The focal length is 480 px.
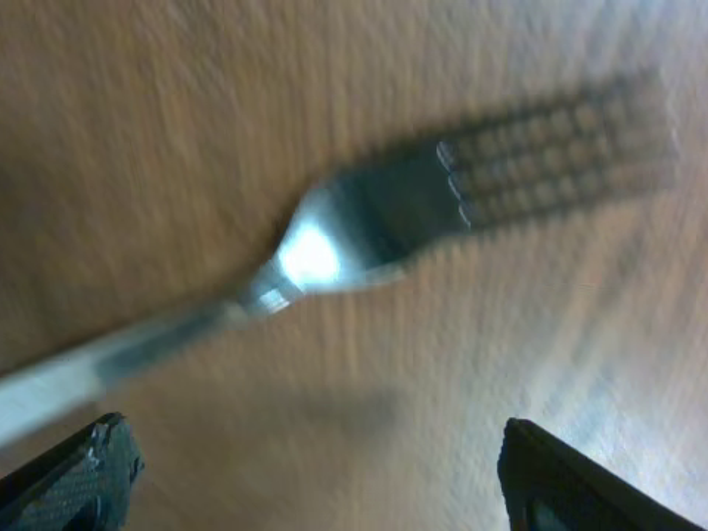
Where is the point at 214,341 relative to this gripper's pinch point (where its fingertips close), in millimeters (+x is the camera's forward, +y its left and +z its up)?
(12, 24, 17)

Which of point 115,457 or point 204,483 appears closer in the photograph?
point 115,457

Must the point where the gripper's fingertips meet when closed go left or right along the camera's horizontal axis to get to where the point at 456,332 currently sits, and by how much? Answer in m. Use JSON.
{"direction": "right", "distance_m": 0.032}

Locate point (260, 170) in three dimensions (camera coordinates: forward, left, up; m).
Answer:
(0.092, 0.018, 0.019)

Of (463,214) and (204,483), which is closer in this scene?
(463,214)

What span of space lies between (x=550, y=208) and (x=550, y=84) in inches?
1.00

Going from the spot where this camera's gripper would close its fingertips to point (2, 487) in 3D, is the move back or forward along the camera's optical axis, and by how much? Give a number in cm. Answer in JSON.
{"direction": "back", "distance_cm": 3.5}

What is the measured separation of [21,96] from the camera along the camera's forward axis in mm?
79

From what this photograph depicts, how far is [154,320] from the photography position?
0.10 m

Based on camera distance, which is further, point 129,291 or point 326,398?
point 326,398

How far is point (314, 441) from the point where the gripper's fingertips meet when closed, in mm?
32

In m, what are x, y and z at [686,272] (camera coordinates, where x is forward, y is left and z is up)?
(0.118, -0.078, -0.002)

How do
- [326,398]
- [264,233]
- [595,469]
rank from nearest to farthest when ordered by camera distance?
1. [595,469]
2. [264,233]
3. [326,398]

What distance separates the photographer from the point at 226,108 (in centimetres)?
8.6

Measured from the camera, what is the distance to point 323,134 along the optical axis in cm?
9.1

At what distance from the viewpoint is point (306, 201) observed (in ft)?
0.31

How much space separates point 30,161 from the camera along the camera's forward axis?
0.276 feet

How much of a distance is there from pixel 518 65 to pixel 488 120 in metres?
0.01

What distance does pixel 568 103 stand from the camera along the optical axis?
9.6 centimetres

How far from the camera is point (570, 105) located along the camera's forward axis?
9.6cm

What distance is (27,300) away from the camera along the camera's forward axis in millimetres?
95

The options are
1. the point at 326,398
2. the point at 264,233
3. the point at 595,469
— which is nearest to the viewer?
the point at 595,469

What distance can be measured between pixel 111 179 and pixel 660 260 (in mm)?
121

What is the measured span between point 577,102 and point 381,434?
90mm

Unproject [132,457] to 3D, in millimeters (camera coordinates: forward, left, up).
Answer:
(91, 44, -38)

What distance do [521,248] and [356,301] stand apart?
38 mm

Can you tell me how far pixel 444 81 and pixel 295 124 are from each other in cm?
2.9
